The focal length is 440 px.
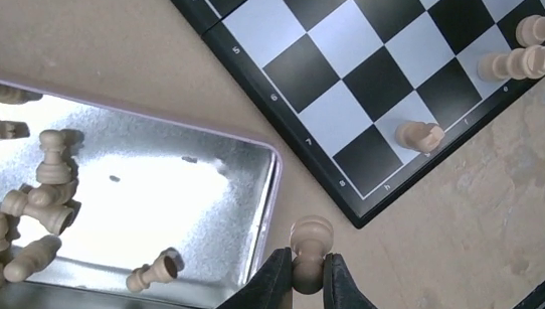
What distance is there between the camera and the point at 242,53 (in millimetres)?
245

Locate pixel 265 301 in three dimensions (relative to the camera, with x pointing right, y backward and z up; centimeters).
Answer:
(-0.1, -9.5, -3.3)

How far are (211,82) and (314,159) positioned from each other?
0.243 feet

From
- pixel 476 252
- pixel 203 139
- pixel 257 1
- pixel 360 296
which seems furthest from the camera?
pixel 476 252

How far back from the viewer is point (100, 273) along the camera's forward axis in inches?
10.58

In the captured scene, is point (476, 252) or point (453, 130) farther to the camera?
point (476, 252)

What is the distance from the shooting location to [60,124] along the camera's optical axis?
0.844 ft

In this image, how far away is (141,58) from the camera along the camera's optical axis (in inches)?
10.15

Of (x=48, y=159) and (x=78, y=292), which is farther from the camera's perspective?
(x=78, y=292)

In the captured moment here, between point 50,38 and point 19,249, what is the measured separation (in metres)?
0.12

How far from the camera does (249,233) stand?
27.0 centimetres

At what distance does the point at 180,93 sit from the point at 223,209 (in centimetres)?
7.2

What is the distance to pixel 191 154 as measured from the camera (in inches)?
10.36

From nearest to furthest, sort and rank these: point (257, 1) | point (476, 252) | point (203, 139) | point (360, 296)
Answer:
point (360, 296) < point (257, 1) < point (203, 139) < point (476, 252)

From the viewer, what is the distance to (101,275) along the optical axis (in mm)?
269

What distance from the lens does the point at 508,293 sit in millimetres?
291

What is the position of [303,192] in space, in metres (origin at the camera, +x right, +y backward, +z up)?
(0.020, -0.272, -0.024)

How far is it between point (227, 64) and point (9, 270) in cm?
15.6

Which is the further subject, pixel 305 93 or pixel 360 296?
pixel 305 93

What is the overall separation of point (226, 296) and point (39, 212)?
0.11m

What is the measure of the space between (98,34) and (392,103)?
6.61 inches

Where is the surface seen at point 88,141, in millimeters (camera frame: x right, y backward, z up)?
(-101, -259, 7)

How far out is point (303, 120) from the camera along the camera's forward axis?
0.822 feet
